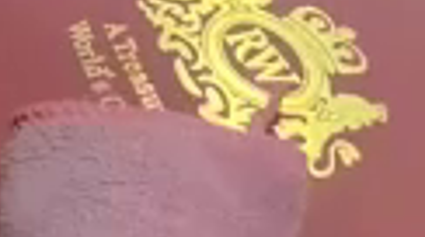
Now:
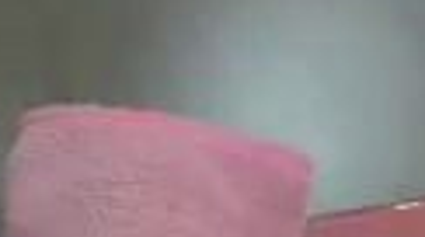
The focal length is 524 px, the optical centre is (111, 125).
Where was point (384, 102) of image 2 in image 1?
out of view
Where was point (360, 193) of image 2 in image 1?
out of view
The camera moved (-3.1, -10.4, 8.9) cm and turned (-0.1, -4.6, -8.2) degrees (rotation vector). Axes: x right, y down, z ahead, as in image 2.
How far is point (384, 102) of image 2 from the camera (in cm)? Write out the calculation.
In image 1: out of view, so can't triangulate
Depth ≈ 22.5 cm
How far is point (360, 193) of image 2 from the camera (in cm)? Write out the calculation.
In image 1: out of view, so can't triangulate
Depth ≈ 19.3 cm
